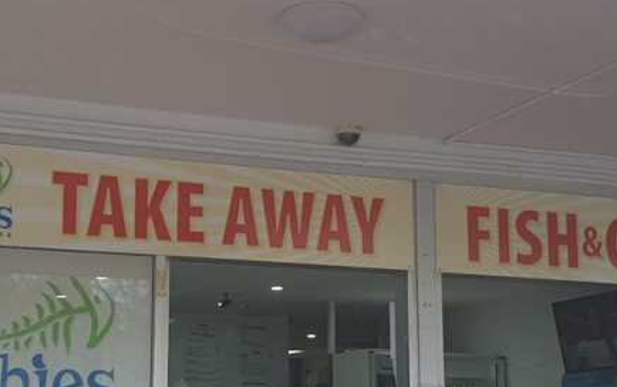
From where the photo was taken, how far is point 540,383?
391 inches

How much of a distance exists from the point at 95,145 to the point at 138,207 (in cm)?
36

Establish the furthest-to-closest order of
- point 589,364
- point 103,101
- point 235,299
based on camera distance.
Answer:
point 235,299, point 589,364, point 103,101

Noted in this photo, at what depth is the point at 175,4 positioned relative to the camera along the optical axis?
4.77 m

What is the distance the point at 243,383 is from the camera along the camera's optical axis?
461 inches

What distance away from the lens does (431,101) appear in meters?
5.99

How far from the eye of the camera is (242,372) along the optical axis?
11.7 meters

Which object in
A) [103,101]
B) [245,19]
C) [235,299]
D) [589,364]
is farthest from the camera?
[235,299]

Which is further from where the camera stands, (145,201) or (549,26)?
(145,201)

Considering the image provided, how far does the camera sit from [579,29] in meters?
5.05

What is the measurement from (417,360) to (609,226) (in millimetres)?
1460

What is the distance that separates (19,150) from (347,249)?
177cm

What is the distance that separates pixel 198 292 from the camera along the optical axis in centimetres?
1006

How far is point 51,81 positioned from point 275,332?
6663 millimetres

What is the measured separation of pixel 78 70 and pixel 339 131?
1506 millimetres

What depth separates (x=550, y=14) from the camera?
4.89m

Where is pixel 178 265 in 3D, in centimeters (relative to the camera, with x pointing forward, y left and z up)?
(841, 91, -50)

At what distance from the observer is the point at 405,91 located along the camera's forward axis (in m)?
5.85

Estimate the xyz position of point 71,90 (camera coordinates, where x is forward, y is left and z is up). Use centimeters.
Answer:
(575, 113, 49)

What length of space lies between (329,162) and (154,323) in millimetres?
1263

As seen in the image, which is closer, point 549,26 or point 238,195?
point 549,26

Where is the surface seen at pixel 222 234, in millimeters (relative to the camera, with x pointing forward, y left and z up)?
(6092, 434, -204)

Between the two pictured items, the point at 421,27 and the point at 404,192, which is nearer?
the point at 421,27
